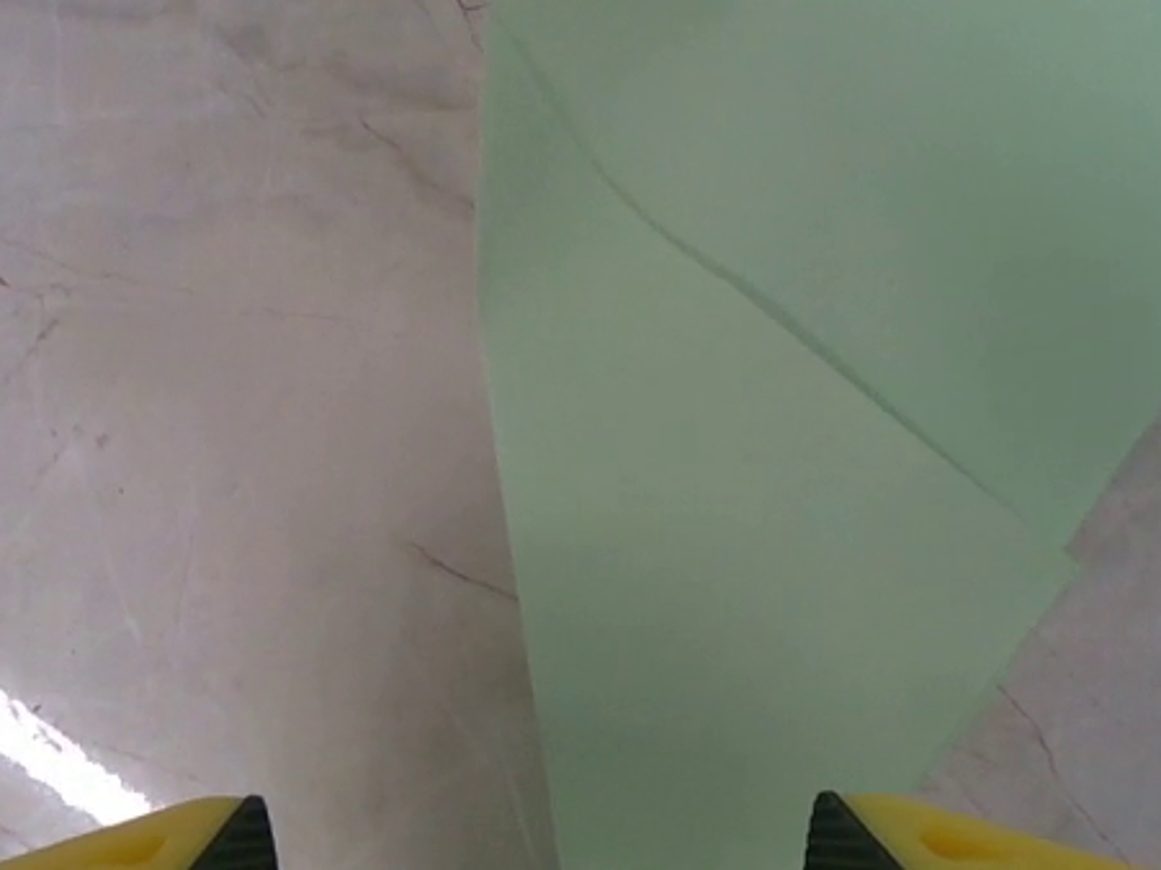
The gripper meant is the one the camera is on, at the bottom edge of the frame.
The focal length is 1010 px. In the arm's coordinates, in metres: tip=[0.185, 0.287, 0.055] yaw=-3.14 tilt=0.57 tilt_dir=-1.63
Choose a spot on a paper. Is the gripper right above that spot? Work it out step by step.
Paper: pixel (796, 359)
Where the gripper would land: (524, 762)
Gap right in the image: about 0.037 m
Gap up in the image: about 0.054 m
Image right, in the arm's axes = (cos(yaw), sin(yaw)) = (cos(-3.14), sin(-3.14)) = (-1.000, -0.002)
Image up, in the arm's axes = (-sin(yaw), cos(yaw)) = (0.002, -1.000)
Move = gap right * image right + gap up * image up = 0.037 * (-1.000, -0.002) + 0.054 * (0.002, -1.000) = (-0.037, -0.054) m
Goal = tip + move = (0.185, 0.287) + (-0.037, -0.054) = (0.148, 0.233) m
Length of the move = sqrt((-0.037)^2 + (-0.054)^2) = 0.065 m
Lined up (within 0.02 m)? 0.065 >= 0.02, so no
